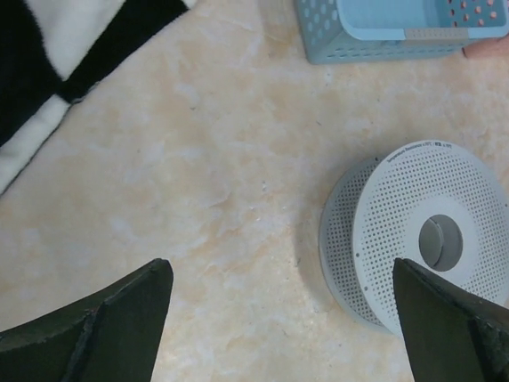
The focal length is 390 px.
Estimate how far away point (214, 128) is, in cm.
36.2
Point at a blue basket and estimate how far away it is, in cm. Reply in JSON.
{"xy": [355, 30], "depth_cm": 32.6}
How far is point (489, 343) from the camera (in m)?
0.079
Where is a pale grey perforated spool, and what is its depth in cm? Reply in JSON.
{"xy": [337, 218], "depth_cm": 40.0}
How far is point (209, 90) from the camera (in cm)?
36.3
